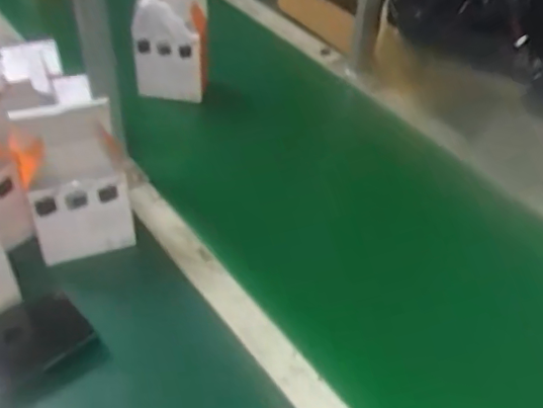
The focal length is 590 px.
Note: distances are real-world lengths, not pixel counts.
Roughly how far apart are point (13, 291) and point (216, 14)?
69.8 cm

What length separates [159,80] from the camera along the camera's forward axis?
0.840 m

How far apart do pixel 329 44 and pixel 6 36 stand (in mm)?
536

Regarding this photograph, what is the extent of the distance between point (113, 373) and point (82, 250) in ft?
0.466

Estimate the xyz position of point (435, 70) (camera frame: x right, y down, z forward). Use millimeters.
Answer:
(227, -185, 802)

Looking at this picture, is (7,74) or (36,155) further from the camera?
(7,74)

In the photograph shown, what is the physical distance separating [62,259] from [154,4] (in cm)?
34.7

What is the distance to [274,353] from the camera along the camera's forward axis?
0.582m

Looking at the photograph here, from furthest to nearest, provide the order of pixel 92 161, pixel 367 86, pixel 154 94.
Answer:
pixel 367 86, pixel 154 94, pixel 92 161

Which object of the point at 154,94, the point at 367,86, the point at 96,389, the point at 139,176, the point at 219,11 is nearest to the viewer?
the point at 96,389

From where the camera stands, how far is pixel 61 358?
552 millimetres

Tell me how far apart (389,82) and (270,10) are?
0.298 metres

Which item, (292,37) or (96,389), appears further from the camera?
(292,37)

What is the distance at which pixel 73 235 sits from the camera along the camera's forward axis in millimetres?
614

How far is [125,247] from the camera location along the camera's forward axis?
65.1 cm

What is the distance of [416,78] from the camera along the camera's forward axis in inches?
32.48

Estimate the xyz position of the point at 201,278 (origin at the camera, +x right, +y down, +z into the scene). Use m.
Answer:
(-0.074, 0.080, 0.633)

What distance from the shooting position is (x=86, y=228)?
2.011 feet

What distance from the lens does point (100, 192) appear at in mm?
583

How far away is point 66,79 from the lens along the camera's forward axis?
744mm

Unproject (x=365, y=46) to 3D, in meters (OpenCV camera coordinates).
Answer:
(0.156, -0.262, 0.964)

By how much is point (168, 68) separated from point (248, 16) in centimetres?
29.2

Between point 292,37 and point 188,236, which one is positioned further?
point 292,37
